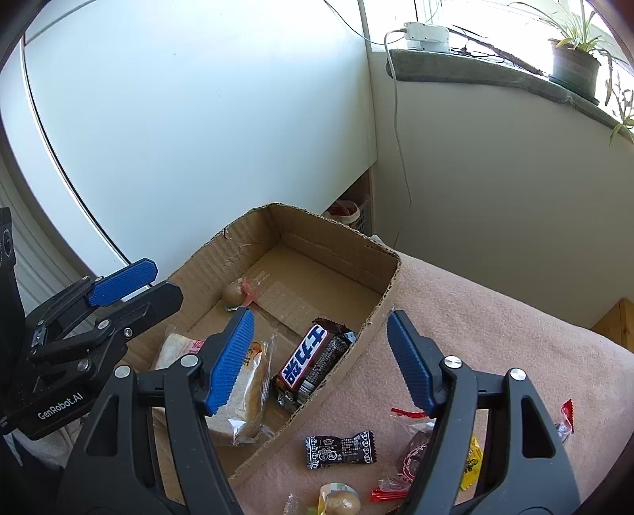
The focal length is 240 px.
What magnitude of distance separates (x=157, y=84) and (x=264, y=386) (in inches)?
12.39

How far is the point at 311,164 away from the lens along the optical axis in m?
0.45

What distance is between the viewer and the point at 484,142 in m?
0.41

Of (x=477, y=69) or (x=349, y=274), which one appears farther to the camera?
(x=477, y=69)

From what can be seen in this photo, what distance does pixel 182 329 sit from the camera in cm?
22.3

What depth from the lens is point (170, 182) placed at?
246 millimetres

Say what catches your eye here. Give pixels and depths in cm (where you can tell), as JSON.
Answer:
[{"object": "white panel", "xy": [198, 119], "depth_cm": 24.1}, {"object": "pink cloth", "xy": [495, 324], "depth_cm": 17.7}, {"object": "dark chocolate bar", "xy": [313, 364], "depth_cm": 16.9}, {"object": "red wrapper", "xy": [234, 295], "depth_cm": 23.3}, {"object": "yellow packet", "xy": [474, 464]}, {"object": "wrapped bread slice", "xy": [246, 401], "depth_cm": 13.9}]

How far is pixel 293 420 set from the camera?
0.11m

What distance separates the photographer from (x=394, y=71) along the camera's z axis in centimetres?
42.7

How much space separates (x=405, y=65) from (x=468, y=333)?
53.9cm

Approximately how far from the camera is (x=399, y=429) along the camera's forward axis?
141 mm

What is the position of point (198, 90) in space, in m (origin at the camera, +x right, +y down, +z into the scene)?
(-0.144, -0.193, 0.222)

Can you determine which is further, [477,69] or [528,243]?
[528,243]

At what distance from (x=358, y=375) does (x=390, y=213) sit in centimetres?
62.6

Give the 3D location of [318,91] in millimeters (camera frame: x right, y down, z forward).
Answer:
(1, -290, 380)

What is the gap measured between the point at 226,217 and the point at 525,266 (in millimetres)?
736

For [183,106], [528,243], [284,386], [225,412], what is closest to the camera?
[225,412]

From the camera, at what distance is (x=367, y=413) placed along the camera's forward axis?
156 millimetres
